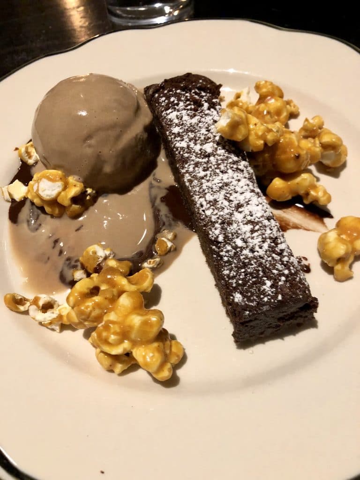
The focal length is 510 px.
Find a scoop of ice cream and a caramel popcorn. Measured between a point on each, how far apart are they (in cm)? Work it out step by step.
Scoop of ice cream: pixel (96, 131), depth: about 22.5 cm
Caramel popcorn: pixel (110, 315), depth: about 18.9 cm
Offset in the image plane: about 7.6 cm
Depth offset = 22.5 - 18.9 = 3.6 cm
Straight-line distance = sqrt(offset in the image plane^2 + depth offset^2) = sqrt(7.6^2 + 3.6^2) = 8.4 cm
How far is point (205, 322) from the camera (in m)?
0.208
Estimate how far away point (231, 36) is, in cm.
28.0
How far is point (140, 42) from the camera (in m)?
0.284
